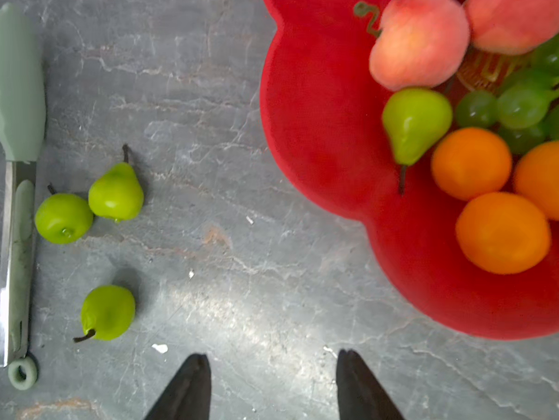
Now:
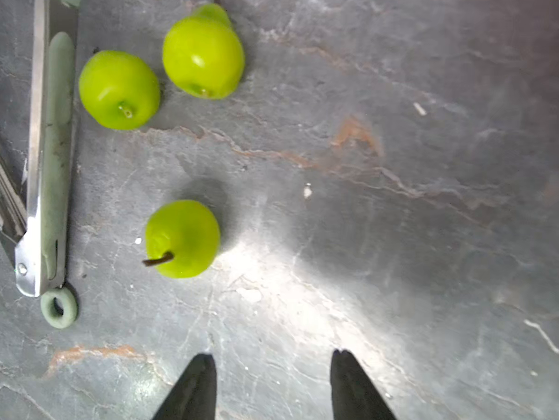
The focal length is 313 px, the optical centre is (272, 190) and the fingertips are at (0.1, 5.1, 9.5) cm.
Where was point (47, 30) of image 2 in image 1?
[14, 181]
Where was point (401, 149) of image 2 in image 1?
[242, 244]
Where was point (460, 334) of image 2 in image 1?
[290, 360]
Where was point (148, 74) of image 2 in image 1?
[82, 206]
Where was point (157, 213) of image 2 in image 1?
[90, 298]
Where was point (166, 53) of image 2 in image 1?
[90, 198]
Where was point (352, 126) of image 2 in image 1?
[213, 231]
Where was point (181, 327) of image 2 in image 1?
[115, 378]
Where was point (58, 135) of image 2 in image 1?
[22, 247]
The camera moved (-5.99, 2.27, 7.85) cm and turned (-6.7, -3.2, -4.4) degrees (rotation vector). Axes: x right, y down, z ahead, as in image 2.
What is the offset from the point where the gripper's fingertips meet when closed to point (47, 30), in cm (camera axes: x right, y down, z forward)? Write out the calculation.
In image 1: (14, 181)
Lens distortion: small, but non-square pixels can throw off triangulation
Estimated depth ~ 13.7 cm
Right of the camera ~ -9.9 cm
Down from the camera ~ -6.5 cm
From the fingertips = (right, down, depth) - fingertips = (-9.9, -6.5, 13.7) - (0.1, 5.1, 9.5) = (-10.0, -11.6, 4.2) cm
If I closed now, would that point be between the fingertips? no
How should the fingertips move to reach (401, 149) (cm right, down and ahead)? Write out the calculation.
In image 1: (242, 244)
Lens distortion: small
With the camera's turn undone = (242, 244) rotated by (6.7, 3.2, 4.4) degrees = (257, 205)
Disparity in x = 257 - 401 = -144 px
Pixels from centre = 257 - 272 = -15 px
Depth = (focal length * move right - pixels from centre * move ahead) / disparity = (313 * (-5.99) - (-15) * 7.85) / (-144) = (-1874.87 - (-117.75)) / (-144) = -1757.12 / (-144) = 12.2 cm
Right of the camera = (x - centre x) * depth / focal length = (401 - 272) * 12.2 / 313 = 5.0 cm
Down from the camera = (y - centre y) * depth / focal length = (149 - 190) * 12.2 / 313 = -1.6 cm
From the fingertips = (right, down, depth) - fingertips = (5.0, -1.6, 12.2) - (0.1, 5.1, 9.5) = (4.9, -6.7, 2.7) cm
If I closed now, would that point be between the fingertips? no
